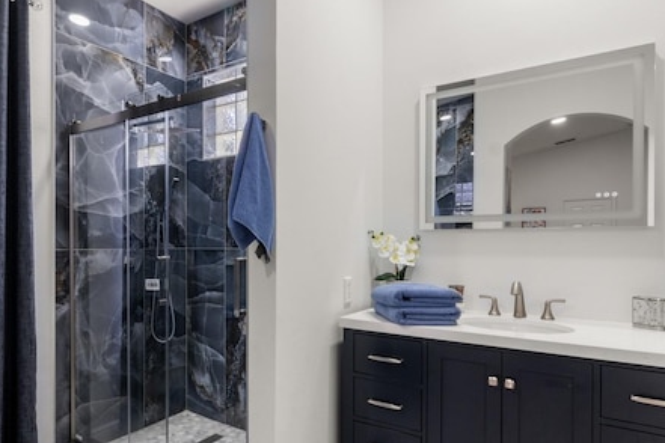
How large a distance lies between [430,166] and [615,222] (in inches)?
31.4

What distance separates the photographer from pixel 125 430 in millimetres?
2331

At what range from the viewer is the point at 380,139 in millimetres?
2435

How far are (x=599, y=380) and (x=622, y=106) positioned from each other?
1141 millimetres

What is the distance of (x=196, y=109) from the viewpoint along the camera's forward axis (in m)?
2.43

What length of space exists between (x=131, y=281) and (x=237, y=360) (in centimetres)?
82

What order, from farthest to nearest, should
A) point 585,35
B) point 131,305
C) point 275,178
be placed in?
point 131,305
point 585,35
point 275,178

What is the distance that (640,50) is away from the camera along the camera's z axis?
199cm

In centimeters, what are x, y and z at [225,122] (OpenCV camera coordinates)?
(-62, -55, 252)

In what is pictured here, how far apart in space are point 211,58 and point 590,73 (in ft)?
7.48

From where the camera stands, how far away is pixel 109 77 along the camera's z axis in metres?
2.68

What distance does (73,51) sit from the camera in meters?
2.46

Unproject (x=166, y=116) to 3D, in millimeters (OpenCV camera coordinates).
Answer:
(-907, -563, 2377)

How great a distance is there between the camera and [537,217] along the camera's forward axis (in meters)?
2.09

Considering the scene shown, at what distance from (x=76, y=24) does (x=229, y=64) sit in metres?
0.96

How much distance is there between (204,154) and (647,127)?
214cm

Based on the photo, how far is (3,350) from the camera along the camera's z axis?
190cm

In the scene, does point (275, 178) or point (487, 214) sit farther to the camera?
point (487, 214)

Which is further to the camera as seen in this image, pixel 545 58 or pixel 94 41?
pixel 94 41

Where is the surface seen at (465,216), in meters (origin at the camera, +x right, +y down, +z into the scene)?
(0.62, -0.02, 2.23)

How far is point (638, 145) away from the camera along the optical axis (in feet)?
6.42

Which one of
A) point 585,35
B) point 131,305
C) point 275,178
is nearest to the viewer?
point 275,178
